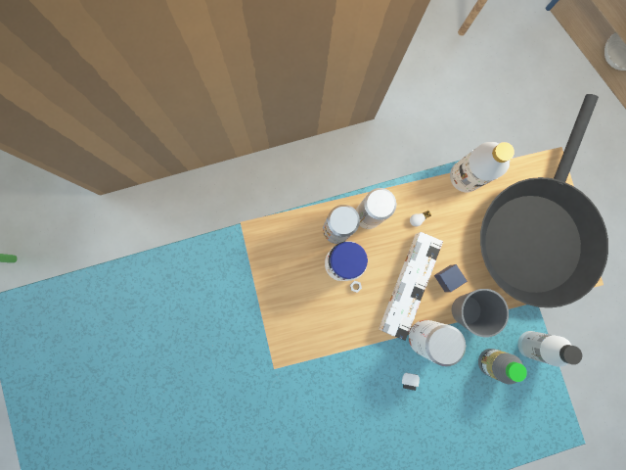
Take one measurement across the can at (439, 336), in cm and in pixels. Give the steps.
Actual size ~ 6.1 cm
Edge pixels: (428, 358), (446, 324)
Apparent size = sqrt((446 - 428)**2 + (358 - 324)**2) = 38 px
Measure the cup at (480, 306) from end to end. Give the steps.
Actual size ~ 8.2 cm
Edge pixels: (480, 289), (480, 336)
Apparent size = 336 - 289 = 47 px
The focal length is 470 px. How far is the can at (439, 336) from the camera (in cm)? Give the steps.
Depth = focal length * actual size / apparent size = 470 * 6.1 / 38 = 75.4 cm
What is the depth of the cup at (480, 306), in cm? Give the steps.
Depth = focal length * actual size / apparent size = 470 * 8.2 / 47 = 82.0 cm
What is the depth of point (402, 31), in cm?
109.4
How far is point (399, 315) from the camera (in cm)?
84.0
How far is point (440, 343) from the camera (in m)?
0.753
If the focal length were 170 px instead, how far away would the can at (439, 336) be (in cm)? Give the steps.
Depth = focal length * actual size / apparent size = 170 * 6.1 / 38 = 27.3 cm
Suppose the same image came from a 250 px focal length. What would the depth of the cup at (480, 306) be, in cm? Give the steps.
Depth = focal length * actual size / apparent size = 250 * 8.2 / 47 = 43.6 cm
